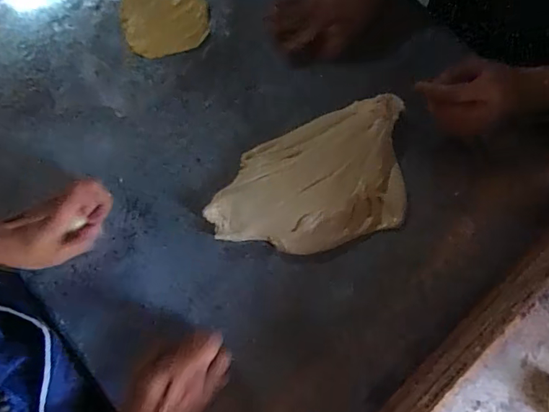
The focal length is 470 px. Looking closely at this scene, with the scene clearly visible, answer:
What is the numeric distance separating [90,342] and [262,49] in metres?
0.426

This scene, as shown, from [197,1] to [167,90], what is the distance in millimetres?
145

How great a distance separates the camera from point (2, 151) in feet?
1.926

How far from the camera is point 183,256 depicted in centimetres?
55.2

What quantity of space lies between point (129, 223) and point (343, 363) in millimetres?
294

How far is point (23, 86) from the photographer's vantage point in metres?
0.614

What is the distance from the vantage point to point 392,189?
558 millimetres

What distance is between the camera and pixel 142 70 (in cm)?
62.4

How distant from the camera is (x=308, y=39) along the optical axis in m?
0.642

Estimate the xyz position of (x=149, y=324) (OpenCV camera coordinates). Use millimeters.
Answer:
(-140, 133, 532)

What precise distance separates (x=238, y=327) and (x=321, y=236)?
13.9 centimetres

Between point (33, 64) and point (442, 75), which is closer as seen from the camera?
point (442, 75)

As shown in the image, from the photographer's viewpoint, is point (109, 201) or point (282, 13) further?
point (282, 13)

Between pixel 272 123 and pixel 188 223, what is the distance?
169mm

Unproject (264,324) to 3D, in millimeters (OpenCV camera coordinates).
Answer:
(-12, 133, 537)

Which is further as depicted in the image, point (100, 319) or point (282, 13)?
point (282, 13)

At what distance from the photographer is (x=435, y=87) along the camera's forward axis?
535mm

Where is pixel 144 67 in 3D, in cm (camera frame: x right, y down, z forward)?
(-17.5, -18.6, 62.7)

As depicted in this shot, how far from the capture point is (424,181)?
68.6 cm

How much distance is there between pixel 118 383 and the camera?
1.681 ft

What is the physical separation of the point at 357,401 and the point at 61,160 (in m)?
0.451
